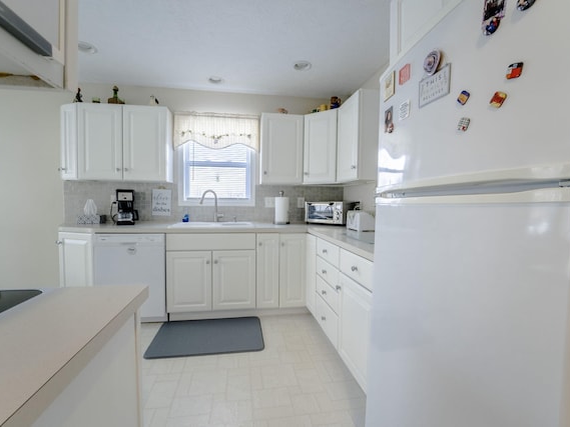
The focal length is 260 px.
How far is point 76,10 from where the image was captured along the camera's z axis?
0.62 m

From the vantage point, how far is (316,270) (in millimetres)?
2303

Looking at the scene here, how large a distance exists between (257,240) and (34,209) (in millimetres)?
2419

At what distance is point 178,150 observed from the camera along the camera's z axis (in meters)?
2.92

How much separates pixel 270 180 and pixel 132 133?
4.75ft

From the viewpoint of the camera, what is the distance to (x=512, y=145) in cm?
55

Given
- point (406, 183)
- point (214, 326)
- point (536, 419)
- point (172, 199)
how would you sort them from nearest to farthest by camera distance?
1. point (536, 419)
2. point (406, 183)
3. point (214, 326)
4. point (172, 199)

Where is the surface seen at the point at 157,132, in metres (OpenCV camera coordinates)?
(-1.28, -0.81, 2.58)

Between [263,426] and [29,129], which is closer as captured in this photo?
[263,426]

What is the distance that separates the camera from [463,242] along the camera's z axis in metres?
0.65

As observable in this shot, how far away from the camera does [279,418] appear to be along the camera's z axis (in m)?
1.40

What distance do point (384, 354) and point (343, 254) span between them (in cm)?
79

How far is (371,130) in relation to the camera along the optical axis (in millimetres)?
2234

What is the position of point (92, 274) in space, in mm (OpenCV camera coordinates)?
(-1682, 535, 2235)

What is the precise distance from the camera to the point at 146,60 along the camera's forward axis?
2301 millimetres

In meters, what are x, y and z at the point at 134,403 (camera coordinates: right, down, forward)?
(-0.46, 0.58, 0.78)

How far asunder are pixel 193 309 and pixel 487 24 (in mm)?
2586

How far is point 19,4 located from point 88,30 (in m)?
2.04

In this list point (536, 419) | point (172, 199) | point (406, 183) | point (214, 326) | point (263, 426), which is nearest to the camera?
point (536, 419)

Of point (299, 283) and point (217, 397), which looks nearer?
point (217, 397)

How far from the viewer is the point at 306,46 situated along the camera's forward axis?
2086mm

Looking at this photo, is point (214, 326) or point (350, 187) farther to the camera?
point (350, 187)

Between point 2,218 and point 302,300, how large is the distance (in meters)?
3.21
